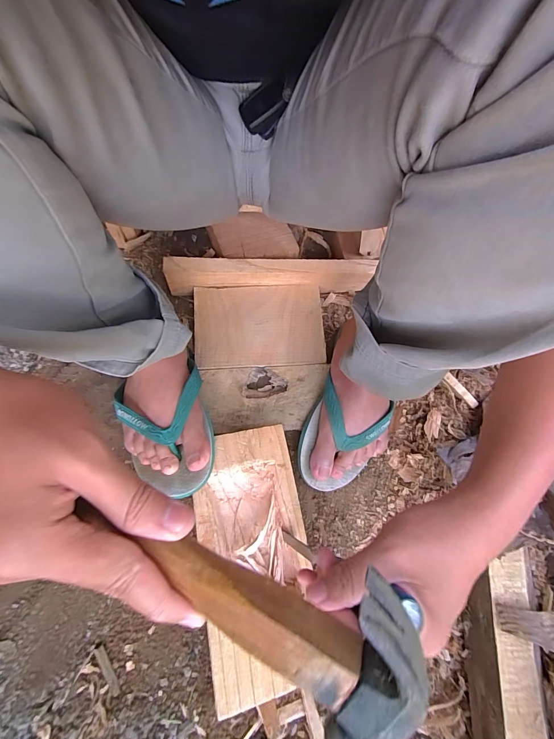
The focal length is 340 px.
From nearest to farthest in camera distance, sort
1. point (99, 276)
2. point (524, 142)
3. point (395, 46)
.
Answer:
point (524, 142) < point (395, 46) < point (99, 276)

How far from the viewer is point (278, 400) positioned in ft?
1.552

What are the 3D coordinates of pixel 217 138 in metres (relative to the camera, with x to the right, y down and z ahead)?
(-0.054, -0.209, 0.307)

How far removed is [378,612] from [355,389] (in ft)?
0.997

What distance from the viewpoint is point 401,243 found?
0.186 metres

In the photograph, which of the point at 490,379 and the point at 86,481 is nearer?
the point at 86,481

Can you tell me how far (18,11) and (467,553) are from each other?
13.76 inches

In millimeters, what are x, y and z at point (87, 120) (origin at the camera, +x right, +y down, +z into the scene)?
(-100, -131, 178)

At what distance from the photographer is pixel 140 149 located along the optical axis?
225mm

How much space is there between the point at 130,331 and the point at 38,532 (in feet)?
0.615

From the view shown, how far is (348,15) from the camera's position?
17.1 cm

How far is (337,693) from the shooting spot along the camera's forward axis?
0.473 ft

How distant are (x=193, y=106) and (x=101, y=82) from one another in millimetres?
110

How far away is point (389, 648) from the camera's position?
129 mm

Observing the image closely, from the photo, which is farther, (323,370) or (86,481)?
(323,370)

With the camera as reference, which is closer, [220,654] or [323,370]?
[220,654]

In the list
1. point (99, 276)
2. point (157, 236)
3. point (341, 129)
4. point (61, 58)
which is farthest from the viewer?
point (157, 236)

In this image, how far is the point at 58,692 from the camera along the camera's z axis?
1.124 ft

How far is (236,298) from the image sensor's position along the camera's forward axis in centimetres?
51.2

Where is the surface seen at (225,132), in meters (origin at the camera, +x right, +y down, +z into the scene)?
(-0.048, -0.221, 0.315)

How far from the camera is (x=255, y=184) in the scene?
0.356m

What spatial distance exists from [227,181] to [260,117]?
0.214ft

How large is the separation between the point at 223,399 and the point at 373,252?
329mm
